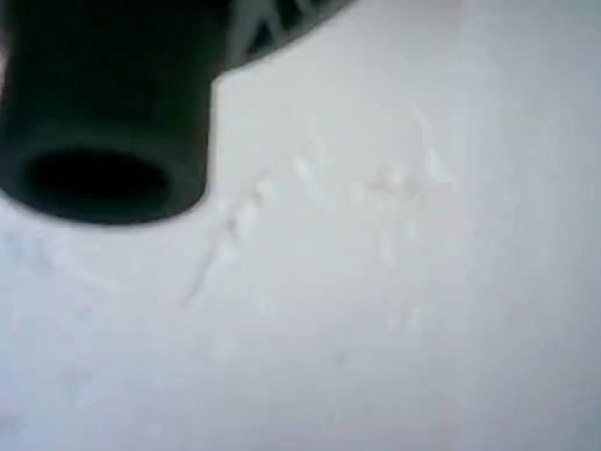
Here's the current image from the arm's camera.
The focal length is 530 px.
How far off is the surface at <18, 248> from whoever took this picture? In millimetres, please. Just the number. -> 228
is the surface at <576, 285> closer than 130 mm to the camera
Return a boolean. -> False
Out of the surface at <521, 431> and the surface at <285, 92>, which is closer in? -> surface at <285, 92>
